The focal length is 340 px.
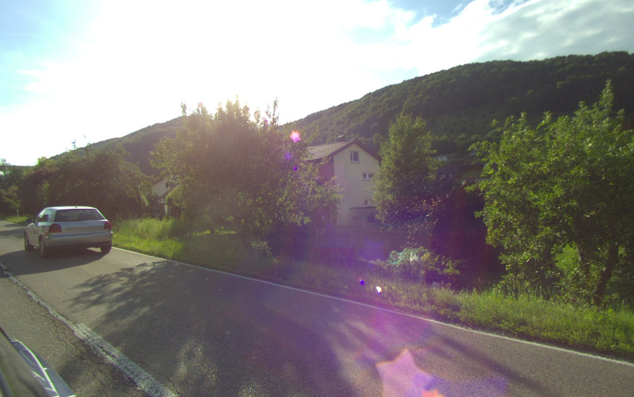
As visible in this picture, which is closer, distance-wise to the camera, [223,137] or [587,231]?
[587,231]

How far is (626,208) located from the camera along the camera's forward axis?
5.72 meters

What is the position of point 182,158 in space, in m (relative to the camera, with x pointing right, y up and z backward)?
(-4.43, 1.27, -11.16)

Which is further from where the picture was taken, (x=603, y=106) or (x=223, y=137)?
(x=223, y=137)

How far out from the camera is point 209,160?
440 inches

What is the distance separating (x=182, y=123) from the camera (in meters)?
12.7

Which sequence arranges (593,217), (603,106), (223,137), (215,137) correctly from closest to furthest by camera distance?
(593,217) < (603,106) < (215,137) < (223,137)

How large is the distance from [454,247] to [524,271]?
380 cm

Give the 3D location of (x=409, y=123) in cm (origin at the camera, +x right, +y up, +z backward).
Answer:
(548, 430, -2037)

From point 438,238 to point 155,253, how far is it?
1085 cm

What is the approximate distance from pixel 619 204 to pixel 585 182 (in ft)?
3.26

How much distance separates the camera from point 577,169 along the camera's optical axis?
5707 millimetres

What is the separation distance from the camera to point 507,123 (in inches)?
290

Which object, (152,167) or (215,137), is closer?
(215,137)

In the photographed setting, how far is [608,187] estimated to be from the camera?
18.7ft

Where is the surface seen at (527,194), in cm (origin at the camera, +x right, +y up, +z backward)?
(436, 9, -713)

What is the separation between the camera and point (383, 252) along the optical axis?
65.6ft

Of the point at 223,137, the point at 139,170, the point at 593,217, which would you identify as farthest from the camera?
the point at 139,170

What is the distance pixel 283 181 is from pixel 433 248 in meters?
7.66

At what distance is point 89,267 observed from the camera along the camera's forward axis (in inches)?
312

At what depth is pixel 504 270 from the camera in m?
15.8

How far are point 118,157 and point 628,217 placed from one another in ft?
106

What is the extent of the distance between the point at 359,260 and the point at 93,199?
75.3 feet
